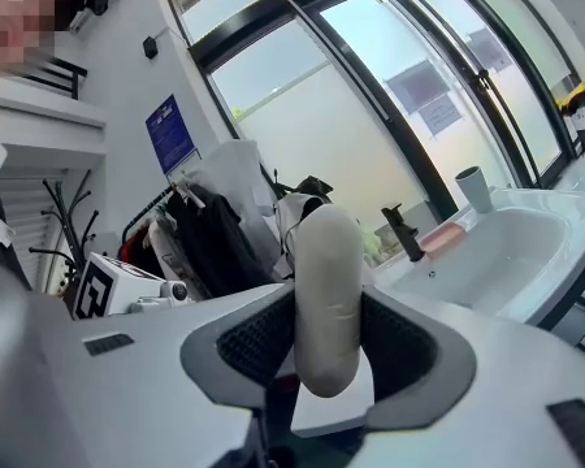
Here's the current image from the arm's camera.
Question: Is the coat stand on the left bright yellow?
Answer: No, the coat stand is black.

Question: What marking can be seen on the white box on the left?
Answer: It has a bold black-and-white blocky symbol on its side.

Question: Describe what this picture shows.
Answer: A gripper holds a pale, rounded oblong object in a room with a white basin, hanging clothes, a coat stand and large dark-framed glass panels.

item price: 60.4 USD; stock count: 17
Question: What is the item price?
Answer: The item price is 60.4 USD.

Question: I need to know which of the point located at column 328, row 289 and pixel column 480, row 300 is farther from the camera.
Answer: Pixel column 480, row 300 lies farther out.

